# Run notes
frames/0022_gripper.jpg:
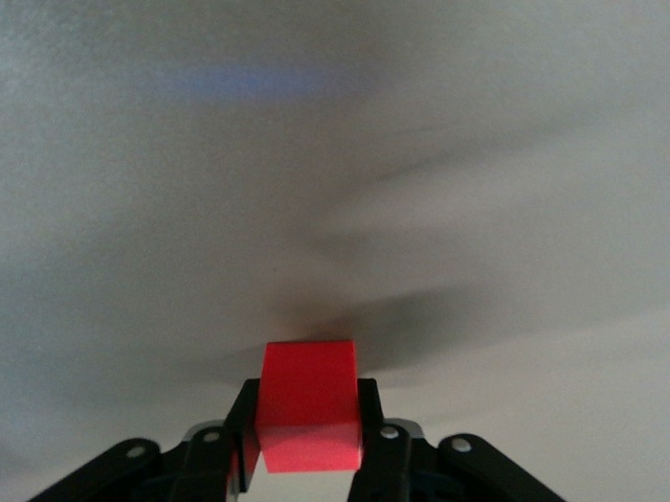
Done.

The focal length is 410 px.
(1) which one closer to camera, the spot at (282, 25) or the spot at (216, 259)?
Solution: The spot at (282, 25).
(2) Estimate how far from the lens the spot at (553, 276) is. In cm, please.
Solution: 14.5 cm.
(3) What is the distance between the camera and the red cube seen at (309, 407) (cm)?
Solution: 13.7 cm.
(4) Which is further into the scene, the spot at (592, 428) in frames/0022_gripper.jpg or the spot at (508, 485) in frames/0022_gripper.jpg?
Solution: The spot at (592, 428) in frames/0022_gripper.jpg.
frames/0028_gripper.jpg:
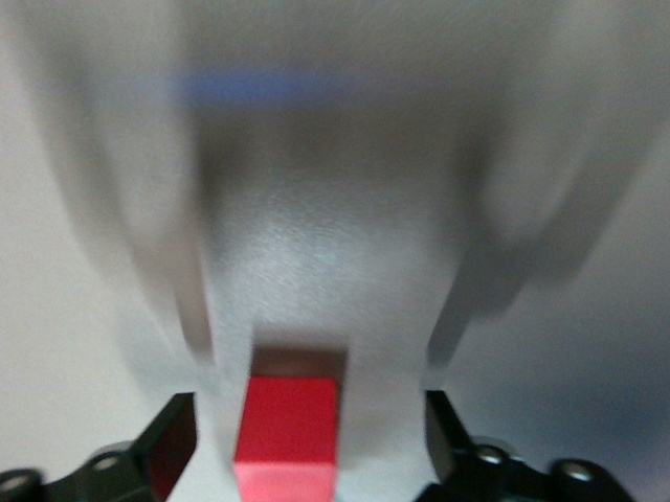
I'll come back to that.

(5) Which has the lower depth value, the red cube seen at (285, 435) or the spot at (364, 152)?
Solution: The spot at (364, 152).
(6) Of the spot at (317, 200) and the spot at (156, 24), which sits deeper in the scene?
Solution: The spot at (317, 200).
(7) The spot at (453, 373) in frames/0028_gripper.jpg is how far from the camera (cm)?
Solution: 16.4 cm.
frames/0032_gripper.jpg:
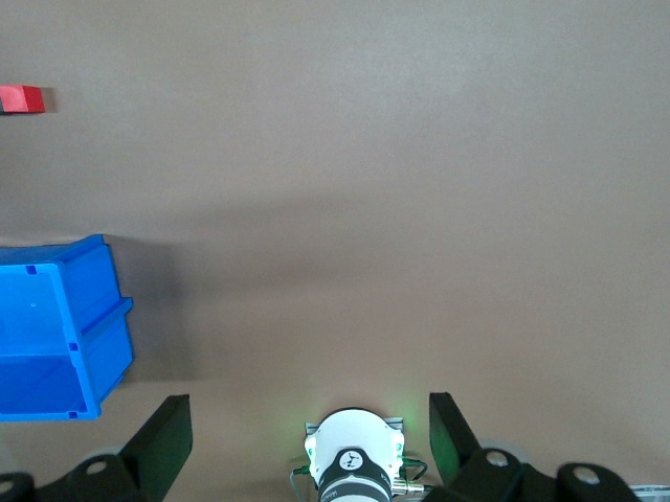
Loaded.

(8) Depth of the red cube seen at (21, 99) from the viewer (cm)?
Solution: 57.5 cm.
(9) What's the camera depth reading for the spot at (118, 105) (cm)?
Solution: 60.7 cm.
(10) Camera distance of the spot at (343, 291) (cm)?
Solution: 68.6 cm.
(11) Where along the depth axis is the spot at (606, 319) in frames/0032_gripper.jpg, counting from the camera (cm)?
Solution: 68.3 cm.
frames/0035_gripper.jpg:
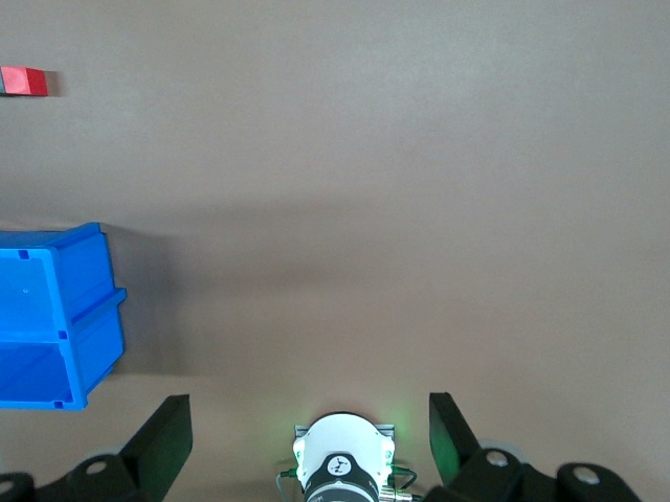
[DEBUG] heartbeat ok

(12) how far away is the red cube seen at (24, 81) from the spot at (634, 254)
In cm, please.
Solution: 94.2 cm.
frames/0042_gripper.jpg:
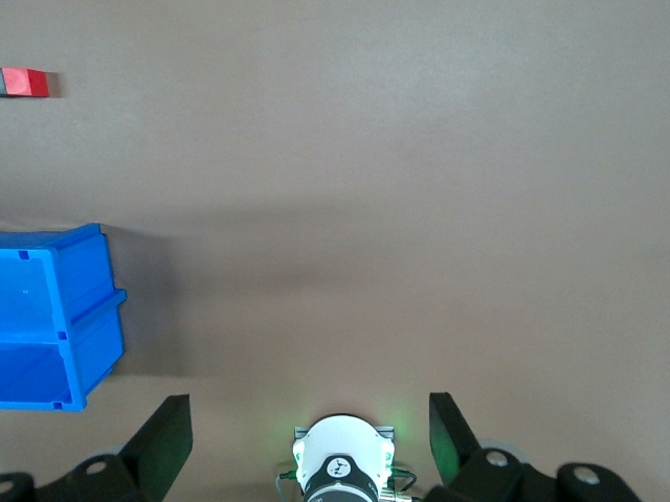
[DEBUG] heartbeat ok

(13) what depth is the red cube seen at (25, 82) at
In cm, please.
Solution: 56.9 cm.
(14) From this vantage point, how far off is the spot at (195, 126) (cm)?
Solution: 60.8 cm.
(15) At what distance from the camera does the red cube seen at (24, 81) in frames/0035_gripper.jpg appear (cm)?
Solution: 56.7 cm.
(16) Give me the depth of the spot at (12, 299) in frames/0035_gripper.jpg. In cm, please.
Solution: 70.1 cm.
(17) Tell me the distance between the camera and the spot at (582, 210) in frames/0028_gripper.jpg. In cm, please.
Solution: 11.6 cm.
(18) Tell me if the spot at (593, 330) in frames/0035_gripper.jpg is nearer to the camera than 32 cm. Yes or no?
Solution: No.
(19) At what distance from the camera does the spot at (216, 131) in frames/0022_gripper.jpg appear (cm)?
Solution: 10.9 cm.
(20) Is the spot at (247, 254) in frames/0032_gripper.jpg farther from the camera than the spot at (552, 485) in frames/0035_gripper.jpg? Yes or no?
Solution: Yes.
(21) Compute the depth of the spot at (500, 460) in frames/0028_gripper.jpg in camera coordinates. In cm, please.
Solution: 10.2 cm.
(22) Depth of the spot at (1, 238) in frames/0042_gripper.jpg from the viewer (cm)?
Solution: 62.2 cm.
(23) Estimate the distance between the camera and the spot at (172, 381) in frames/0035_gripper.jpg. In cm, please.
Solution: 74.7 cm.
